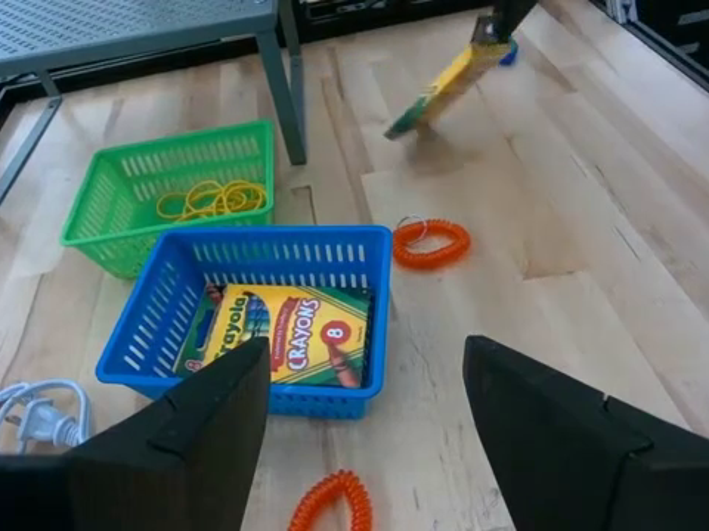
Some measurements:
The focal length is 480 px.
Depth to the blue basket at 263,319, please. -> Relative to the camera, the blue basket at 263,319 sits at a depth of 297 mm.
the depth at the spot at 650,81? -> Relative to the camera, the spot at 650,81 sits at a depth of 467 mm.
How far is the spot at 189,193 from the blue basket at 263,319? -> The direct distance between the spot at 189,193 and the blue basket at 263,319 works out to 167 mm.
